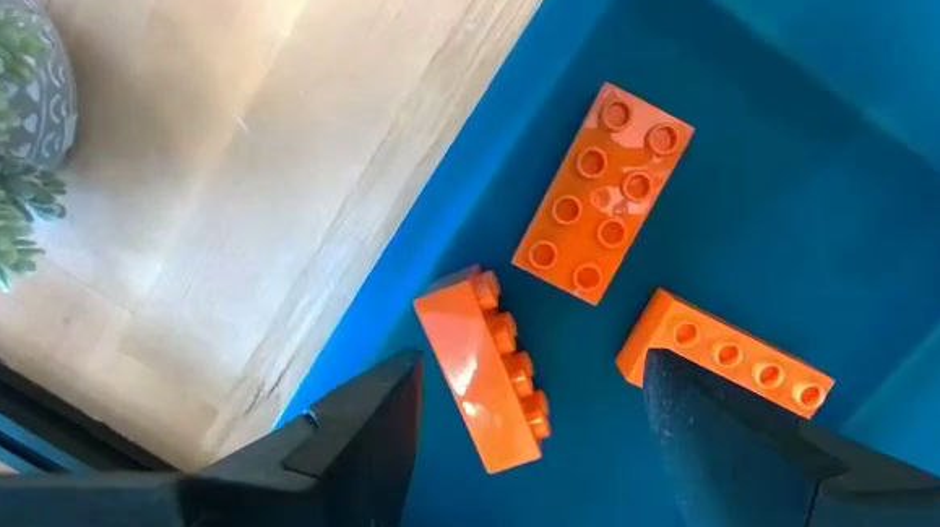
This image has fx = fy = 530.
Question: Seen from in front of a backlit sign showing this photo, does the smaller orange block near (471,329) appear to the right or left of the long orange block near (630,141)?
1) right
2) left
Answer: 2

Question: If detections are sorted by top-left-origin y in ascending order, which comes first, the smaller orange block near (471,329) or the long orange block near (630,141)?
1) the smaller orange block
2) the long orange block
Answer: 2

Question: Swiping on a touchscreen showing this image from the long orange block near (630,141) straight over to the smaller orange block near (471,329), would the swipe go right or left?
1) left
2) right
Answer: 1

